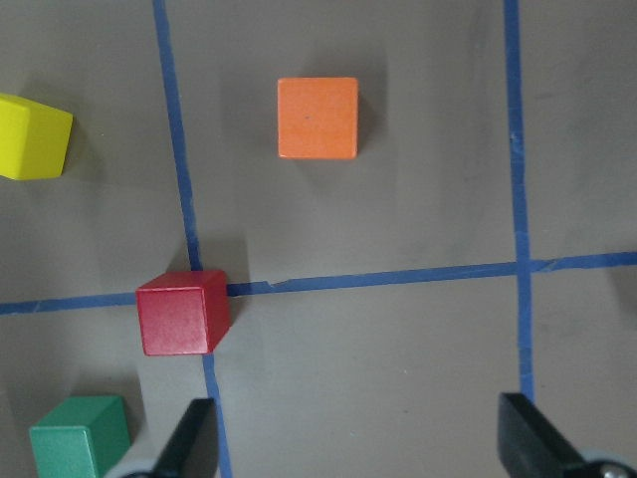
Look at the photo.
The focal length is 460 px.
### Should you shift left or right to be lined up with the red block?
For the red block, it's left.

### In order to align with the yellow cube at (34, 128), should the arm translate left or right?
Going by the photo, left.

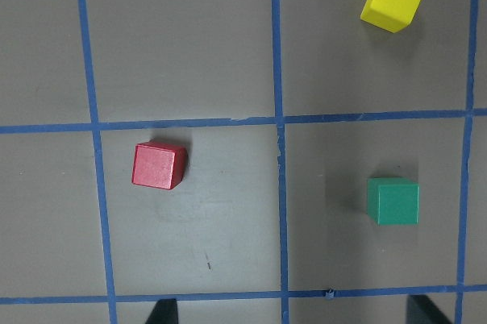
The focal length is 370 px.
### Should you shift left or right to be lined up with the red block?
For the red block, it's left.

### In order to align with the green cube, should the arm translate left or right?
Going by the photo, right.

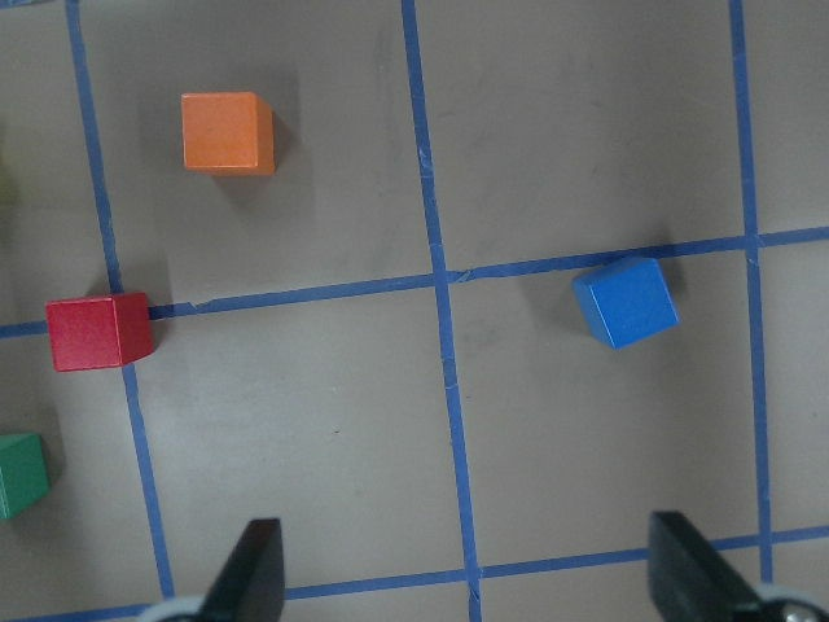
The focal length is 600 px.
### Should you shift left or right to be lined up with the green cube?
For the green cube, it's left.

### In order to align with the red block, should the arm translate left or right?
Going by the photo, left.

